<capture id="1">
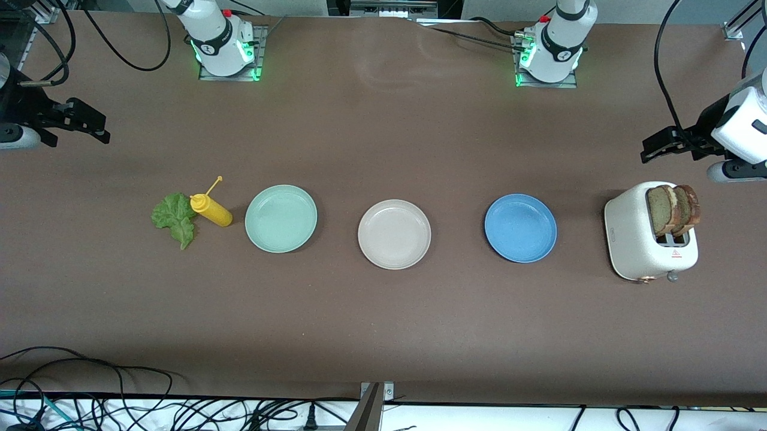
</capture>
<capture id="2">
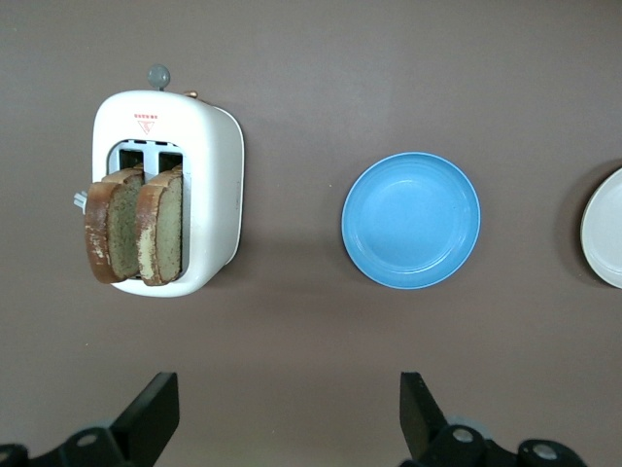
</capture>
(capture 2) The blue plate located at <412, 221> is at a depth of 0.557 m.
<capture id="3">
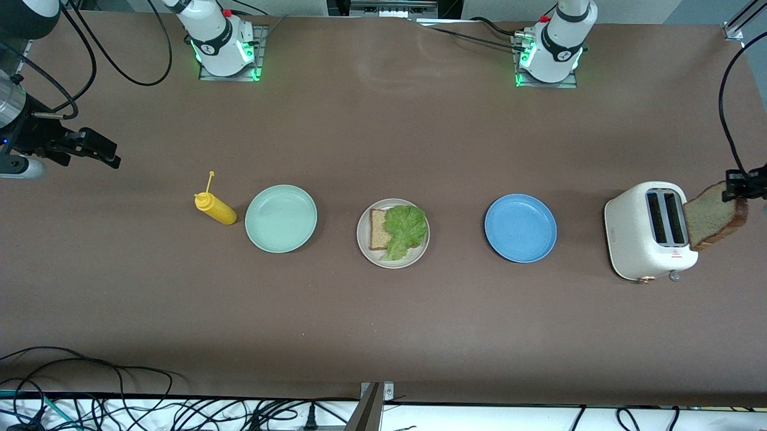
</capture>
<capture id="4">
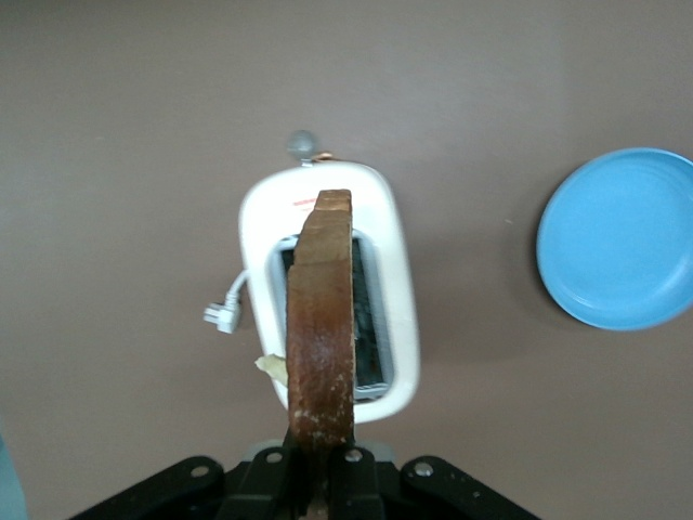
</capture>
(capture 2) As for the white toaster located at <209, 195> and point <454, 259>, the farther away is point <454, 259>.
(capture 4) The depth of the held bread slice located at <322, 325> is 0.122 m.
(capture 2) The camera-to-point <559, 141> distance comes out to 0.537 m.
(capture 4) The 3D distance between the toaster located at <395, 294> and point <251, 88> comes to 0.293 m.
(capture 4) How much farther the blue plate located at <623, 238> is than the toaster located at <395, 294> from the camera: 0.132 m.
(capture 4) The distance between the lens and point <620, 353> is 0.499 m.
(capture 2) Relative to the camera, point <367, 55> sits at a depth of 0.517 m.
